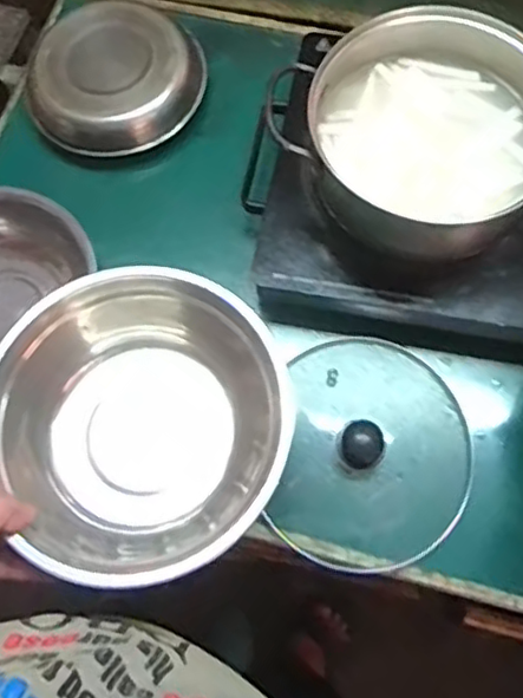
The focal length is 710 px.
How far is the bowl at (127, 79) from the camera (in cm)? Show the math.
Opposite edges: (25, 79), (208, 79)
Actual size ≈ 21.0 cm
Size in the image = 208 - 25 = 183 px
Depth = focal length * actual size / size in the image = 710 * 21.0 / 183 = 81.5 cm
